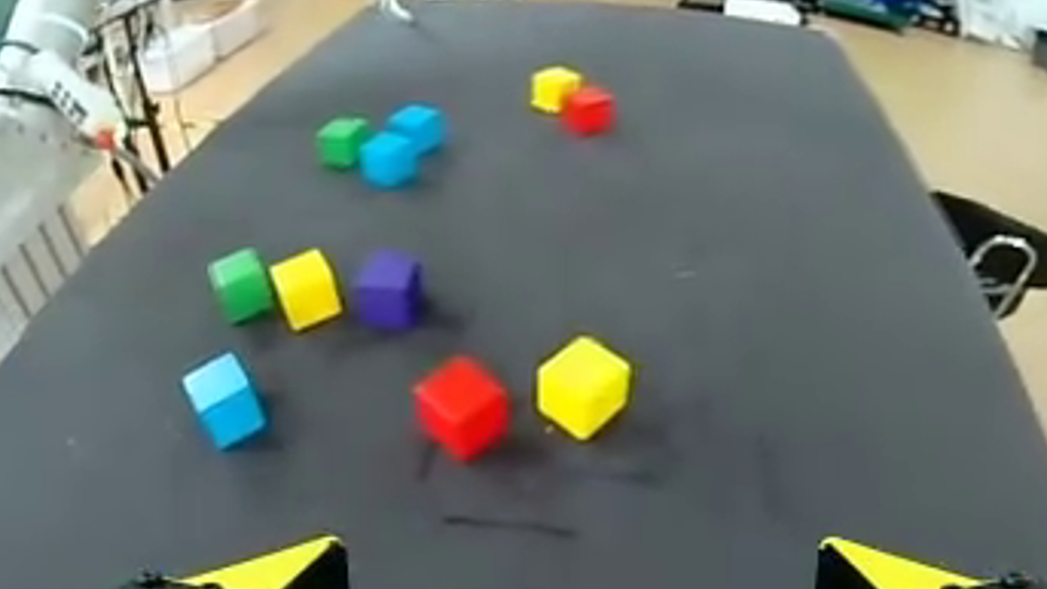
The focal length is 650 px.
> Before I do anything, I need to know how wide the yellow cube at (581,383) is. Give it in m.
Around 0.041m
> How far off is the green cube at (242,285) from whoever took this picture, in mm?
Around 339mm
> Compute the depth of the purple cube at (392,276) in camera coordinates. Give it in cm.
Around 34.1cm
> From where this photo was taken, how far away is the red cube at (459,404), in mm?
Around 281mm
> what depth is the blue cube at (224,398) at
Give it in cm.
Around 27.0cm
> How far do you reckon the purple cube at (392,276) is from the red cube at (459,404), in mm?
Around 101mm
